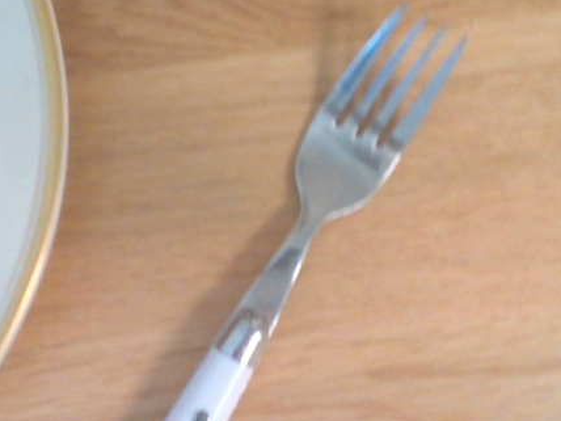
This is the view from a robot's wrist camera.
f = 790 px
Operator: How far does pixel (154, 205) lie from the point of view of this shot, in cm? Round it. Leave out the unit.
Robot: 23
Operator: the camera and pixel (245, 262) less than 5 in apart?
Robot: No
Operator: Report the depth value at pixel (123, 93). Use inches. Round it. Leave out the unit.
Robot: 9
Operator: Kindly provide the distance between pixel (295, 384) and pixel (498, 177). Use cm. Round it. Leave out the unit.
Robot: 8
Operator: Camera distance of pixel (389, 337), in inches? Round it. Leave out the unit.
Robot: 9
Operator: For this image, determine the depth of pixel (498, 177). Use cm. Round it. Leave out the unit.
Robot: 24
